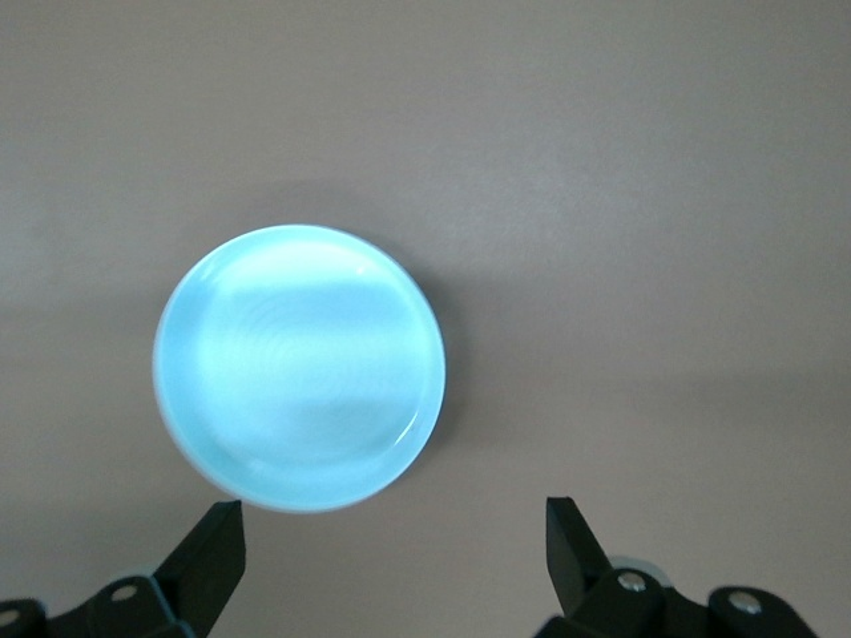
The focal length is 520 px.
The vertical component of the pale blue plate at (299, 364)'s offset from the gripper axis, in the wrist image, is 1cm up.
In the photo, the pale blue plate is found to the left of the gripper.
Along the gripper's pointing direction, the pale blue plate lies ahead of the fingertips by 18cm.
